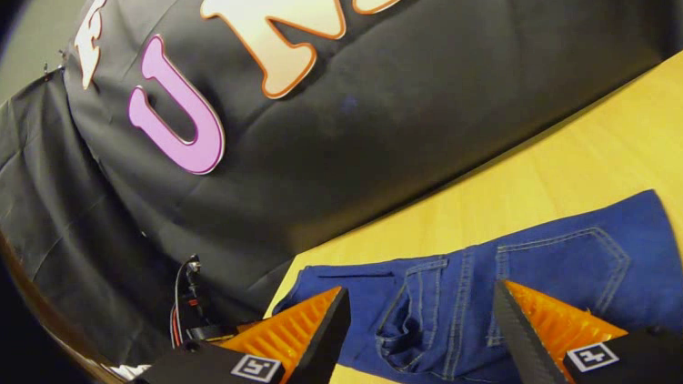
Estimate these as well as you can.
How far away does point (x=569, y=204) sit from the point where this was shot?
27.6 centimeters.

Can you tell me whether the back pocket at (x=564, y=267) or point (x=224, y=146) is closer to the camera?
The back pocket at (x=564, y=267).

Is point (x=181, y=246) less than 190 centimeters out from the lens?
Yes.

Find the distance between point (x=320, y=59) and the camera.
42.4 centimeters.

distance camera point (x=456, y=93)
40.5 centimeters.

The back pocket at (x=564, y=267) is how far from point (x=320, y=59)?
45.0 centimeters.

